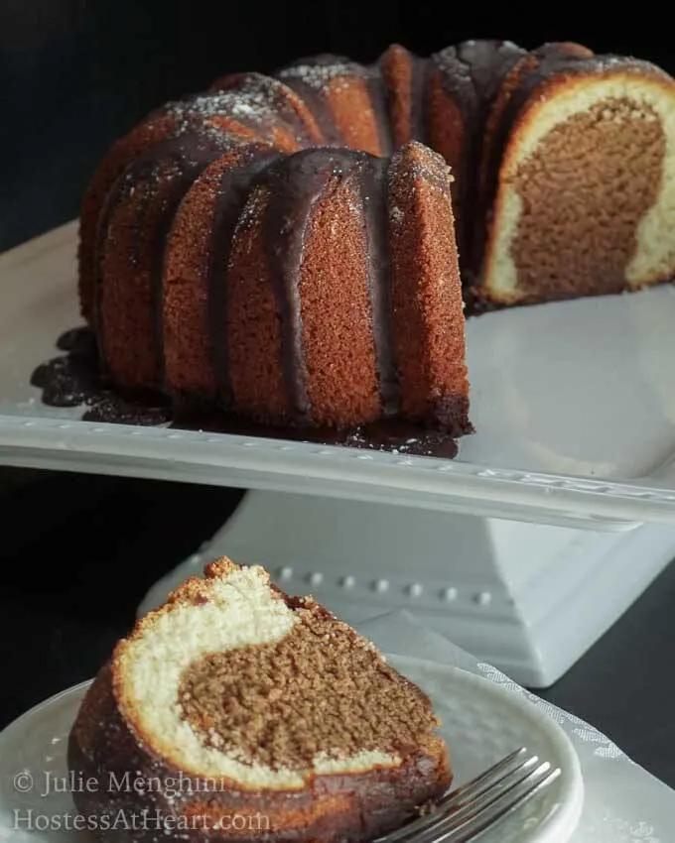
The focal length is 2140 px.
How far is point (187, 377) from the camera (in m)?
0.759
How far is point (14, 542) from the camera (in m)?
0.782
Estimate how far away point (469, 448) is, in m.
0.711
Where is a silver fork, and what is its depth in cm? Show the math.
Pixel: (478, 802)
Edge pixels: (375, 842), (558, 767)
Span in pixels = sqrt((558 - 375)**2 + (842 - 767)**2) = 198 px
True span ~ 5.0 cm
Distance from the camera = focal length * true span / span in pixels = 2140 * 5.0 / 198 = 54.0 cm
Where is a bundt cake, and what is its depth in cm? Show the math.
Pixel: (250, 725)
Edge pixels: (80, 713), (444, 743)
Span in pixels = sqrt((444 - 80)**2 + (743 - 713)**2) = 365 px
True span ~ 9.2 cm
Distance from the camera = focal length * true span / span in pixels = 2140 * 9.2 / 365 = 53.9 cm
